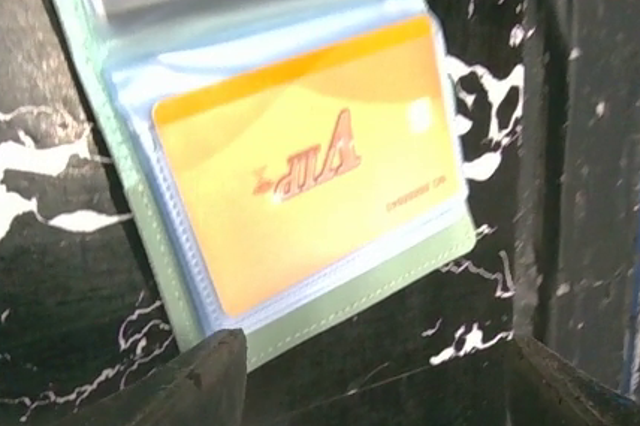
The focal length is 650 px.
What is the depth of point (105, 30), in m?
0.138
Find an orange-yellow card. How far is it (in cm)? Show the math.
Location: (311, 144)
Edges: (288, 60), (352, 251)
Size in pixels = sqrt((352 - 288)**2 + (251 - 60)**2) = 201 px
Real size ~ 5.4 cm
Depth = focal length * real size / size in pixels = 650 * 5.4 / 201 = 17.5 cm
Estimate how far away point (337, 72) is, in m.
0.170
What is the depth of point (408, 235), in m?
0.199
